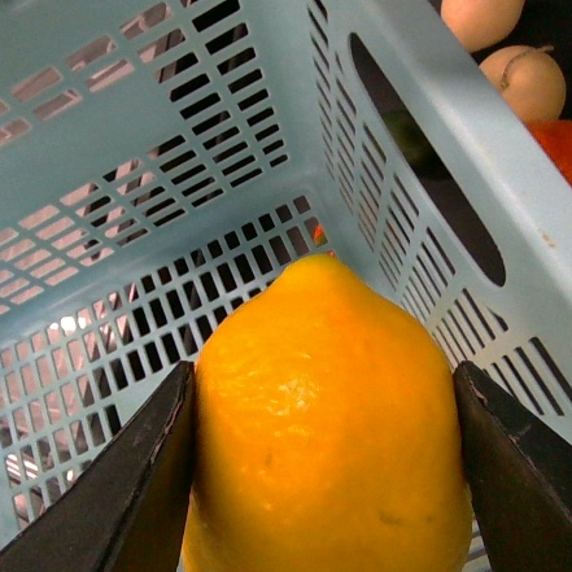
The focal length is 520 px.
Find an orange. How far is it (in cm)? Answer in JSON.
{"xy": [330, 452], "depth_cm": 7.8}
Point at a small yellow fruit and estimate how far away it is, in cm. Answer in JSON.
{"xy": [483, 0], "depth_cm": 49.9}
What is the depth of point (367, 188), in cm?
27.2
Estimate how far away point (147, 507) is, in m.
0.069
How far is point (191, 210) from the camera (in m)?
0.366
